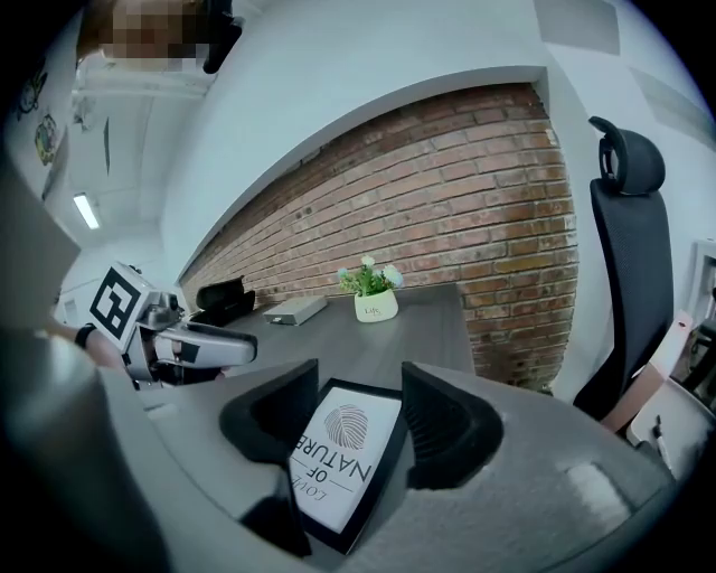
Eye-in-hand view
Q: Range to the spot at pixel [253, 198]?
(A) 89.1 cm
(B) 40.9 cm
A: A
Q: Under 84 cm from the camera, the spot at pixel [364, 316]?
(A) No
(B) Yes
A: B
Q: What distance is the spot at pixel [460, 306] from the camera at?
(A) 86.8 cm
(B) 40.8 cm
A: B
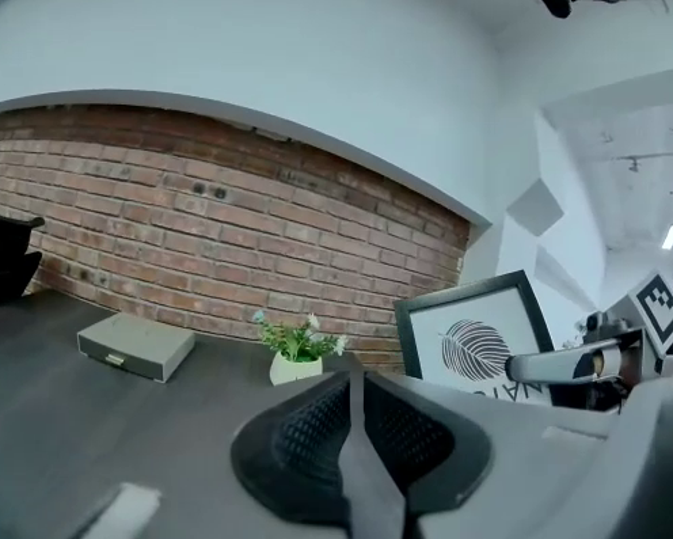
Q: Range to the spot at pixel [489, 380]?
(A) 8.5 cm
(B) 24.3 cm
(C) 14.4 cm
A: C
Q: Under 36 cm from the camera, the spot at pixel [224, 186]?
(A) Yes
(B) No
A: B
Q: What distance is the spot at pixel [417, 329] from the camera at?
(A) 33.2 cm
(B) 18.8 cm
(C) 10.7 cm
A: B
